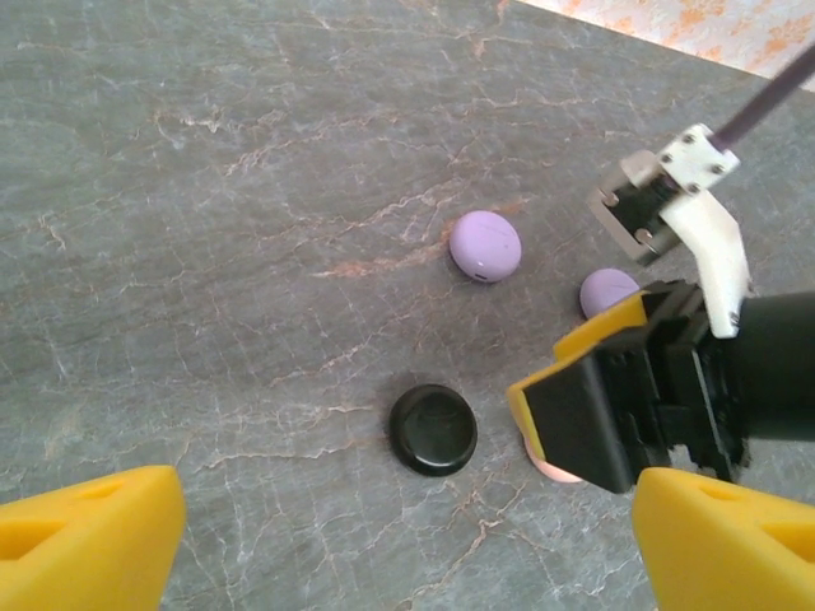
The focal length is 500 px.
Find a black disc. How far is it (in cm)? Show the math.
Position in the image: (434, 432)
Edge pixels: (433, 385), (433, 475)
Size in the image = 475 − 385 = 90 px
True size ≈ 4.7 cm
Depth = focal length × true size ÷ size in the image = 500 × 4.7 ÷ 90 = 26.1 cm
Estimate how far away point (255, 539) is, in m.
0.229
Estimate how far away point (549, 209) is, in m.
0.384
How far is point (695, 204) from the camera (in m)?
0.178
